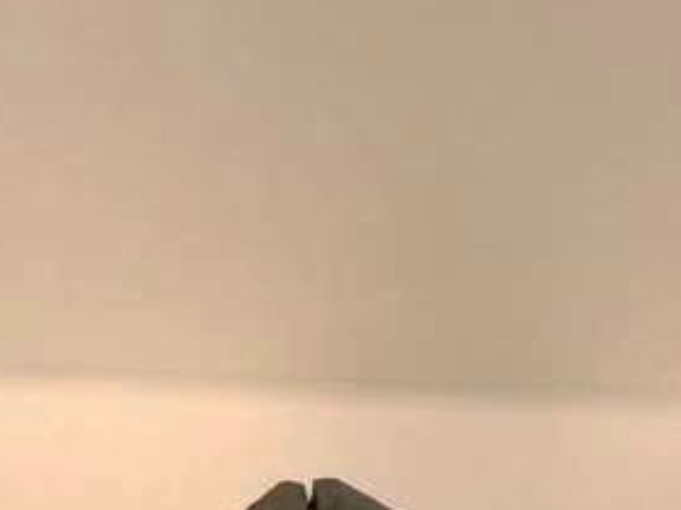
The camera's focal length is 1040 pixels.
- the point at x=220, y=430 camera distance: 0.660 m
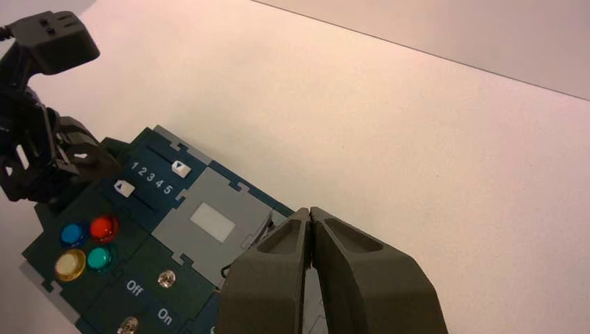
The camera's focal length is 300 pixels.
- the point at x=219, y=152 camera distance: 0.466 m
